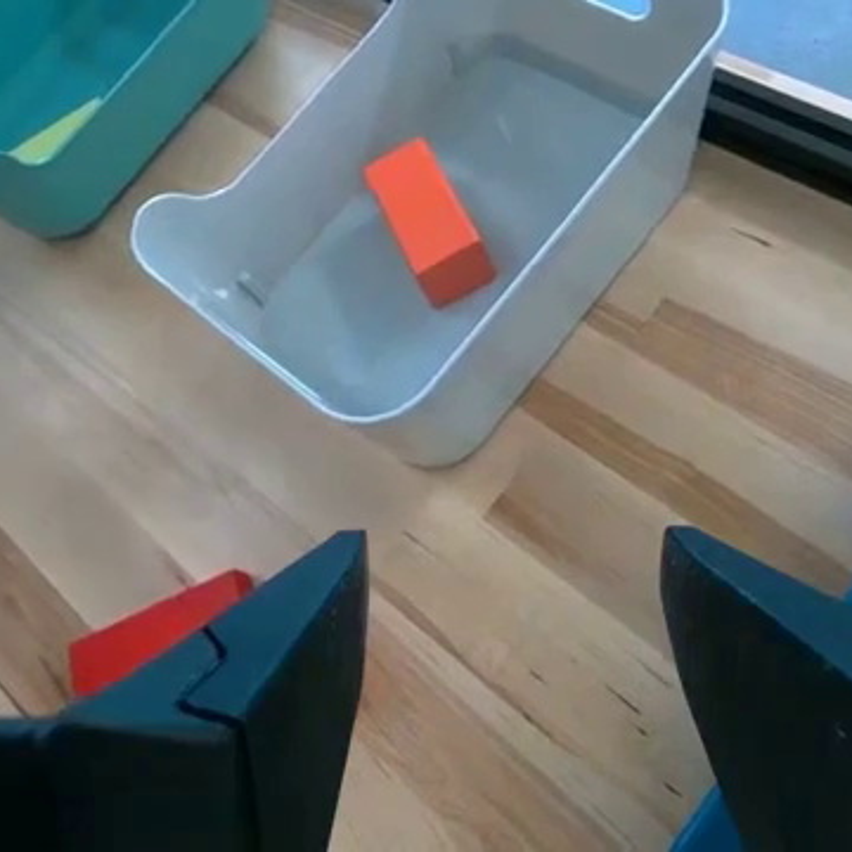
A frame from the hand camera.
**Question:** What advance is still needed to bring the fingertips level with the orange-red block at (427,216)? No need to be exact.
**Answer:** 22 centimeters

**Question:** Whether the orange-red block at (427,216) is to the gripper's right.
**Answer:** No

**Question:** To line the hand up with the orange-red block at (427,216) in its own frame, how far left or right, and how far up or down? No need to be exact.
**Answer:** Left 2 centimeters, then up 3 centimeters

